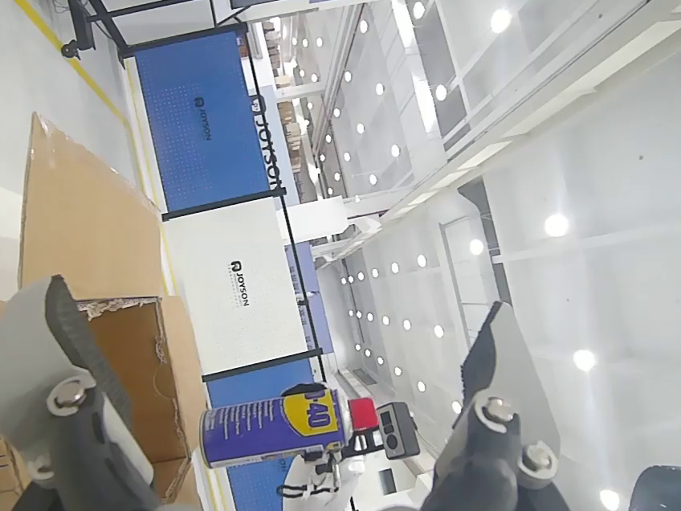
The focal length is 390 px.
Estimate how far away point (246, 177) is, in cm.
320.6
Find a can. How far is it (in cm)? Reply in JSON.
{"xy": [284, 427], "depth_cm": 41.0}
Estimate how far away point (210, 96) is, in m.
3.182
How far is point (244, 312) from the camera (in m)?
3.248
